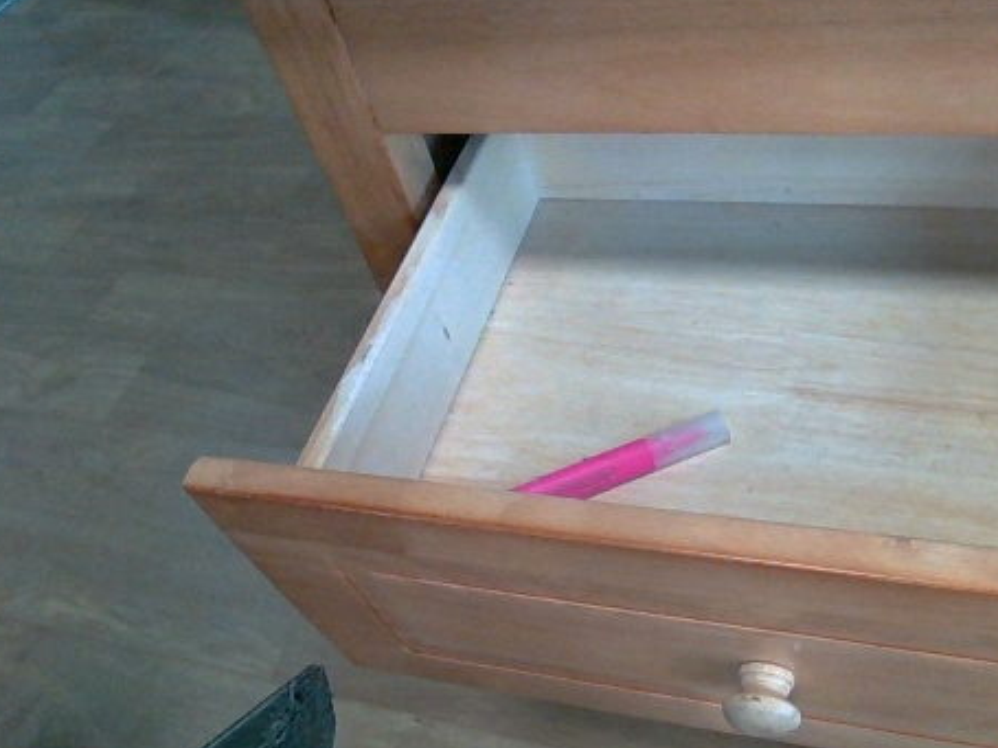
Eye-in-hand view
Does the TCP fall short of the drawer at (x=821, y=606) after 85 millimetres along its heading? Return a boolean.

true

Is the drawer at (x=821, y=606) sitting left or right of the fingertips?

right

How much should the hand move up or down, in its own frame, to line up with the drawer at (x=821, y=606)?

down: 78 millimetres

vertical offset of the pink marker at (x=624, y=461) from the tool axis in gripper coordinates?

down: 105 millimetres

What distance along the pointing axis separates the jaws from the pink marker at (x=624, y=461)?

about 254 millimetres

